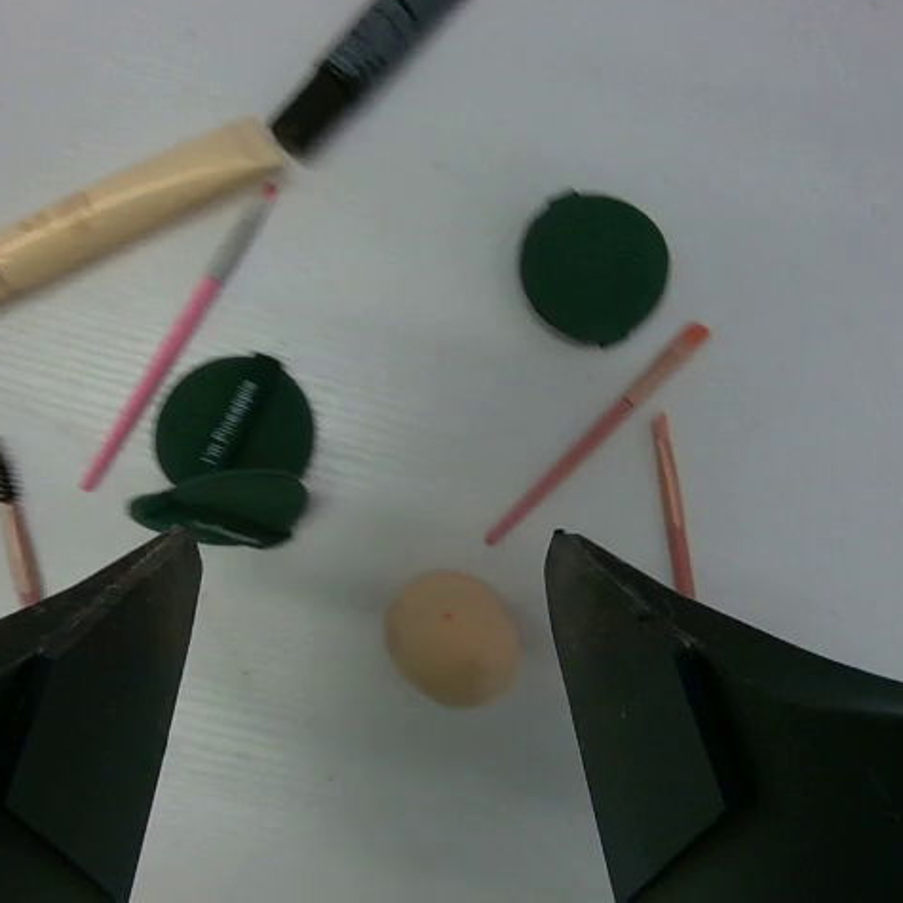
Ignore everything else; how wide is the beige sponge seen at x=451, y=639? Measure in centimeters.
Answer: 4.5 cm
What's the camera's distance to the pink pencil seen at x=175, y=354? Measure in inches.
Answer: 9.7 in
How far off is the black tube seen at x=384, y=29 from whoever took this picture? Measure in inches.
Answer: 9.7 in
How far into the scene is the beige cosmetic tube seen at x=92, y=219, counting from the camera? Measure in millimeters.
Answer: 235 mm
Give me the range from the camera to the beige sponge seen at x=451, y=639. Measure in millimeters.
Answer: 243 mm
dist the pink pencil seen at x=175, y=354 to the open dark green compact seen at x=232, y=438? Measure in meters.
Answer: 0.035 m
